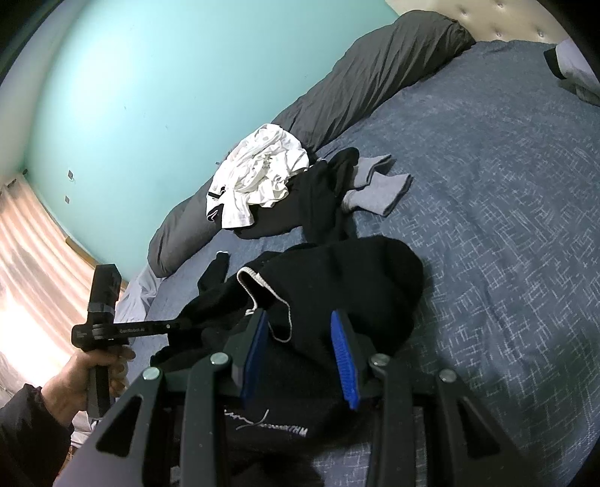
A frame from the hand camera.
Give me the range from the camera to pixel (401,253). 0.181 meters.
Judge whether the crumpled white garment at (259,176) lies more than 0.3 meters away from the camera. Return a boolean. True
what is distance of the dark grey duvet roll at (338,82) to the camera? 0.586 meters.
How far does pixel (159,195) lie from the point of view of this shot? 1.156 meters.
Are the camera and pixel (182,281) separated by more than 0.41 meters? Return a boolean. True
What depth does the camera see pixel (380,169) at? 0.355 meters.
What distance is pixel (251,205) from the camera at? 0.618 meters.
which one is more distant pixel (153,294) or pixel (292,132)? Pixel (153,294).
